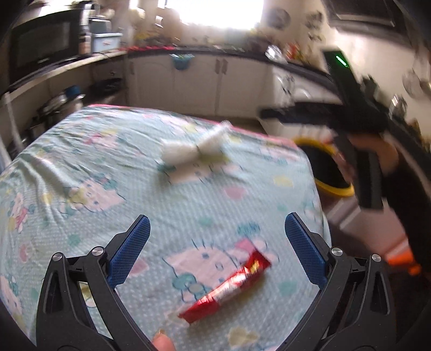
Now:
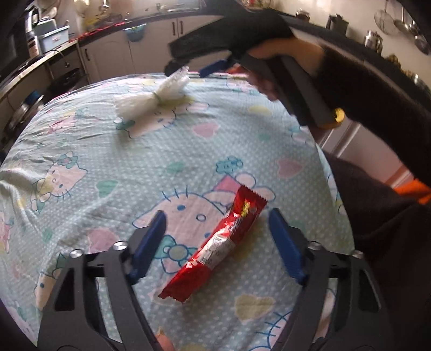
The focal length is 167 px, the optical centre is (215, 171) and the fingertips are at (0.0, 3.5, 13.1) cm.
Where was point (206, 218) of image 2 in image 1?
[223, 267]
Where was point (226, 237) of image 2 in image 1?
[236, 285]
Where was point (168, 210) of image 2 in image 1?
[194, 255]
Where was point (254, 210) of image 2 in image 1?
[260, 268]
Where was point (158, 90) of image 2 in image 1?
[201, 144]
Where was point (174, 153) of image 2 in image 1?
[206, 208]
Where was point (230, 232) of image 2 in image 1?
[239, 281]
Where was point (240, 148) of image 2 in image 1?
[260, 215]
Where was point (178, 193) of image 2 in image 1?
[204, 243]
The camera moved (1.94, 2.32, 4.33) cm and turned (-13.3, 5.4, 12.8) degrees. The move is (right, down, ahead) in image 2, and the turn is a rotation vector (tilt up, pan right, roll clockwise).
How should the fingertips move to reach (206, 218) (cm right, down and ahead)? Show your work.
In image 1: (223, 267)
Lens distortion: too large to triangulate
Depth by eye ≈ 14.2 cm
Right of the camera = (x - centre x) × depth / focal length = (206 - 215) × 14.2 / 167 = -0.8 cm
Down from the camera = (y - centre y) × depth / focal length = (218 - 171) × 14.2 / 167 = 4.0 cm
Offset = (right, down, depth) - fingertips = (-0.8, 4.0, 14.2) - (0.0, 3.5, 13.1) = (-0.8, 0.5, 1.1) cm
Would closing now pinch that exact spot? maybe
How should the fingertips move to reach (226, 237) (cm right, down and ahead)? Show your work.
In image 1: (236, 285)
Lens distortion: too large to triangulate
Depth by eye ≈ 11.5 cm
Right of the camera ≈ 0.8 cm
Down from the camera ≈ 4.8 cm
Offset = (right, down, depth) - fingertips = (0.8, 4.8, 11.5) - (0.0, 3.5, 13.1) = (0.8, 1.3, -1.6) cm
Would closing now pinch that exact spot? yes
